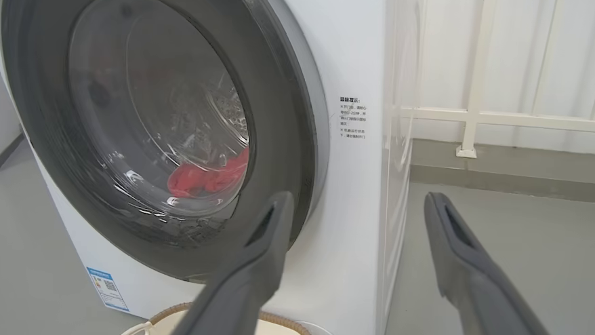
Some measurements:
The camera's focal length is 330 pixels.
- So how far away from us is the white washing machine at column 355, row 40 in this picture?
- Estimated at 32.5 centimeters.
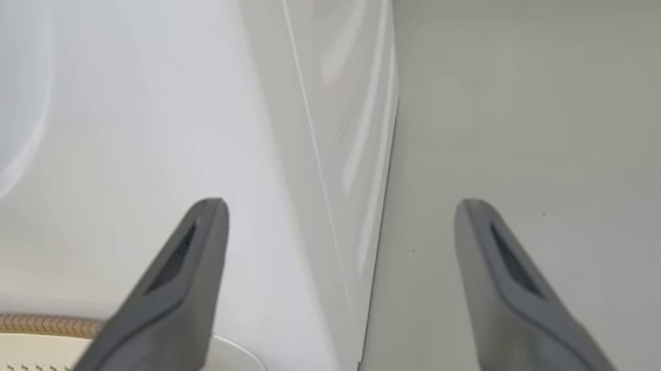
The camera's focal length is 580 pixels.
- So how far away from us is pixel column 162, row 114 in this picture?
- Estimated at 25.6 centimeters.
